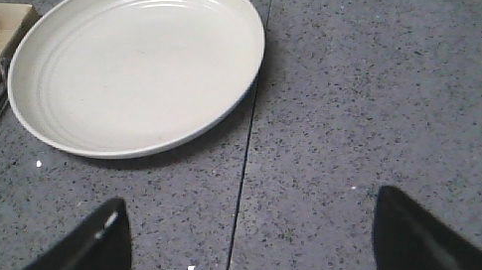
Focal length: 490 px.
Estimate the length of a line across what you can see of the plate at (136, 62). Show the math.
True size ≈ 19.3 cm
Opposite edges: (9, 100), (264, 30)
Apparent size = √((264 - 9)² + (100 - 30)²) = 264 px
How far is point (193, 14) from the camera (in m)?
0.43
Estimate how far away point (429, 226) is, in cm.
9.2
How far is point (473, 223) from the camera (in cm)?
29.3
